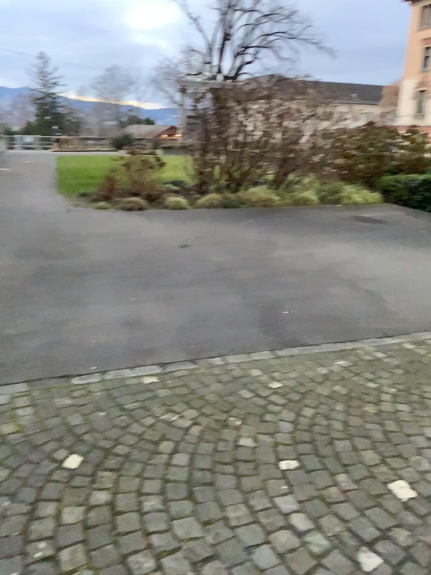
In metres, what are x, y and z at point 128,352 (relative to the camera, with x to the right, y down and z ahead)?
(-0.61, 0.50, 3.33)

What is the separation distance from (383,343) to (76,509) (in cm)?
252

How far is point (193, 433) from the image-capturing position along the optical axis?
2459 millimetres

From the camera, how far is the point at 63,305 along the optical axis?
4.19 meters

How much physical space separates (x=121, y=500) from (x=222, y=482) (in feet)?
1.46

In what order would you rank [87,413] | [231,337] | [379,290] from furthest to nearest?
[379,290]
[231,337]
[87,413]

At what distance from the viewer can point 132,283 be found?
4855 mm

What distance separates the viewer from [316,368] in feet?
10.5

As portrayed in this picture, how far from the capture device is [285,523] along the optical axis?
1.92 meters

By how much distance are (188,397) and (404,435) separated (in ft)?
3.90

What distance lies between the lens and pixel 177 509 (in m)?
1.97

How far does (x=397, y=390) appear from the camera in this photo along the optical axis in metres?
2.92

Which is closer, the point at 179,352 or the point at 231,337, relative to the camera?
the point at 179,352

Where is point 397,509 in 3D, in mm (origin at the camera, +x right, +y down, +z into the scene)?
(770, 963, 2010)

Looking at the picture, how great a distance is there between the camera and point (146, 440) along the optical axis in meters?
2.40

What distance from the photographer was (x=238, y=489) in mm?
2094

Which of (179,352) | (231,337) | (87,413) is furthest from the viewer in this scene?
(231,337)

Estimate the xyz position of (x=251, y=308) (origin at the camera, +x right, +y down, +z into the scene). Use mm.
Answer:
(330, 237, 4270)

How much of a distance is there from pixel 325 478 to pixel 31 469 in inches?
52.8

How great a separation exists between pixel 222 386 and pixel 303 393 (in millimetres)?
490

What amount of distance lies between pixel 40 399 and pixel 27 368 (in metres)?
0.44
